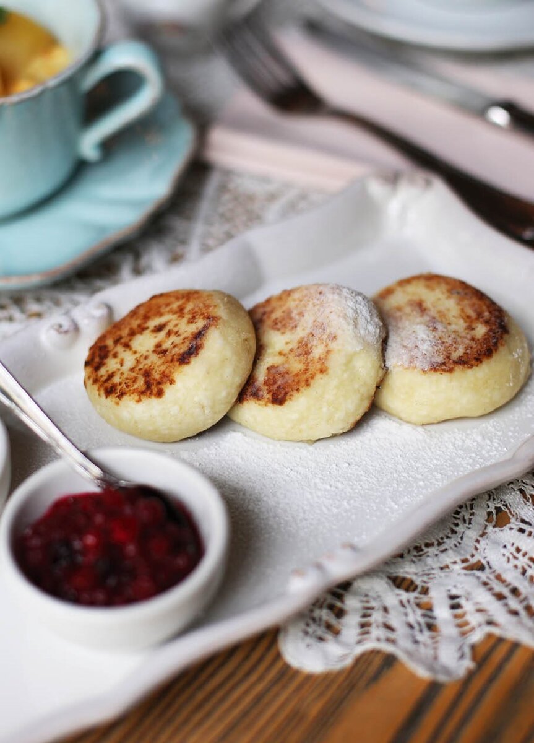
(1) In terms of distance to the camera, which is greater: the berry jam at (110, 547) or the fork tine at (262, 62)?
Solution: the fork tine
(2) Looking at this photo, what's the depth of the teacup handle at (129, 106)?
Solution: around 50.8 centimetres
(3) How far away does the cheese pancake at (171, 364) sit from the point where this was shot?
Solution: around 39.2 centimetres
(4) Does the cheese pancake at (171, 364) fit in 3.1 centimetres of space side to side?
Solution: no
